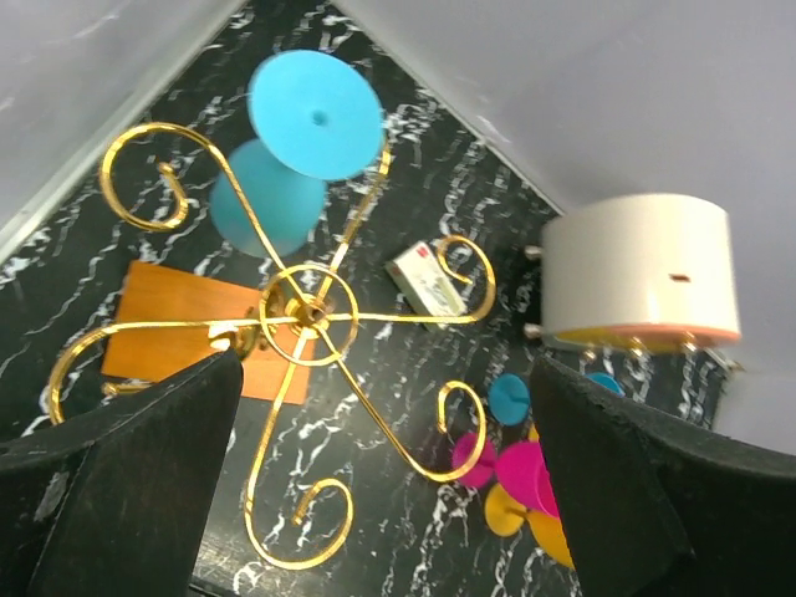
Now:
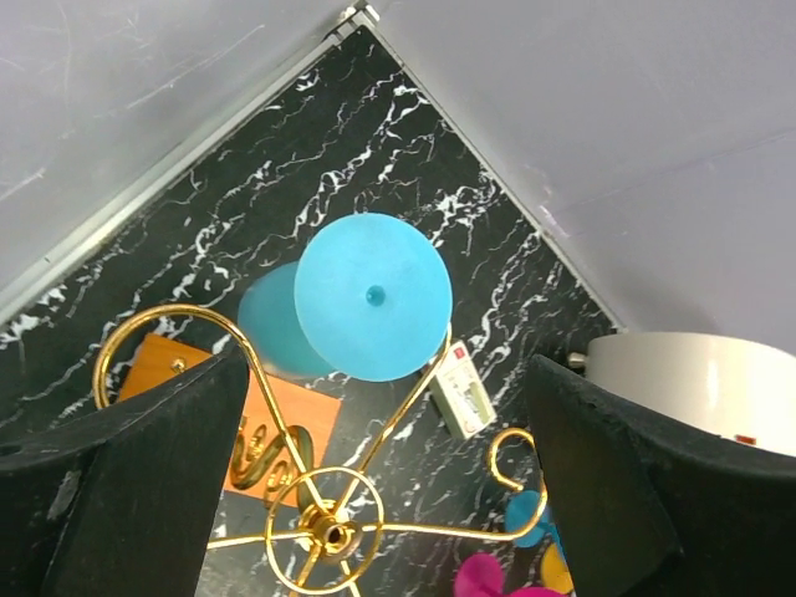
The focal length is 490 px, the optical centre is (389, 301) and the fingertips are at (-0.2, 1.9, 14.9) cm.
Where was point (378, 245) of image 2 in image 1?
[317, 79]
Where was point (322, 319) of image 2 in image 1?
[276, 131]
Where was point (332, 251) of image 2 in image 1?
[278, 83]
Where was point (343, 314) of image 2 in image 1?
[294, 126]
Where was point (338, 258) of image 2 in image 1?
[284, 88]
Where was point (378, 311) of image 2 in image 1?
[322, 128]
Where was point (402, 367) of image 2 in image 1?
[348, 167]
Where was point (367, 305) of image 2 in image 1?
[313, 124]
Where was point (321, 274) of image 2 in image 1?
[272, 101]
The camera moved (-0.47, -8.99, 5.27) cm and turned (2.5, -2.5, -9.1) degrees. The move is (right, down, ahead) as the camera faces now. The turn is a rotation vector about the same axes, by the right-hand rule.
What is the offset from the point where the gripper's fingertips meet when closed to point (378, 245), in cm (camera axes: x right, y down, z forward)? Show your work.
Same point in image 1: (317, 79)
Lens distortion: small
Without the rotation = (317, 79) rotated by (-2.5, 2.5, 9.1) degrees = (373, 98)
Shift in y = 98 − 245 = -147 px
Pixels from centre = 98 − 301 = -203 px
Depth = (focal length × move down − pixels from centre × move ahead) ÷ shift = (490 × (-8.99) − (-203) × 5.27) ÷ (-147) = (-4405.1 − (-1069.81)) ÷ (-147) = -3335.29 ÷ (-147) = 22.7 cm
Right of the camera = (x − centre x) × depth ÷ focal length = (378 − 389) × 22.7 ÷ 490 = -0.5 cm
Down from the camera = (y − centre y) × depth ÷ focal length = (245 − 301) × 22.7 ÷ 490 = -2.6 cm
Offset = (right, down, depth) − fingertips = (-0.5, -2.6, 22.7) − (-0.2, 1.9, 14.9) = (-0.3, -4.5, 7.8) cm
Would the fingertips close on that exact spot? no
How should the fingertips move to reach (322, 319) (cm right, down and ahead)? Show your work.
Same point in image 1: (276, 131)
Lens distortion: small
Without the rotation = (276, 131) rotated by (-2.5, 2.5, 9.1) degrees = (326, 142)
Shift in y = 142 − 319 = -177 px
Pixels from centre = 142 − 301 = -159 px
Depth = (focal length × move down − pixels from centre × move ahead) ÷ shift = (490 × (-8.99) − (-159) × 5.27) ÷ (-177) = (-4405.1 − (-837.93)) ÷ (-177) = -3567.17 ÷ (-177) = 20.2 cm
Right of the camera = (x − centre x) × depth ÷ focal length = (322 − 389) × 20.2 ÷ 490 = -2.8 cm
Down from the camera = (y − centre y) × depth ÷ focal length = (319 − 301) × 20.2 ÷ 490 = 0.7 cm
Offset = (right, down, depth) − fingertips = (-2.8, 0.7, 20.2) − (-0.2, 1.9, 14.9) = (-2.6, -1.2, 5.3) cm
Would the fingertips close on that exact spot? no
